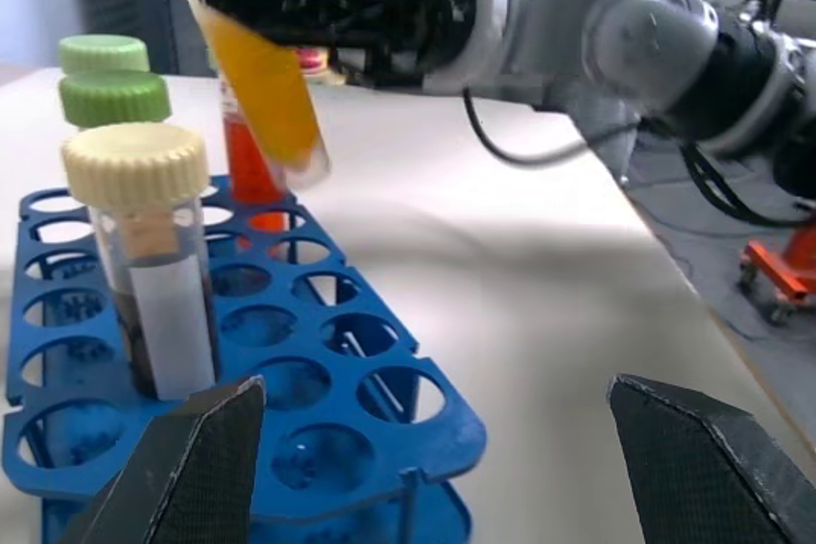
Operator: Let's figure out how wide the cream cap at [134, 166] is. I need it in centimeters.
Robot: 3.3 cm
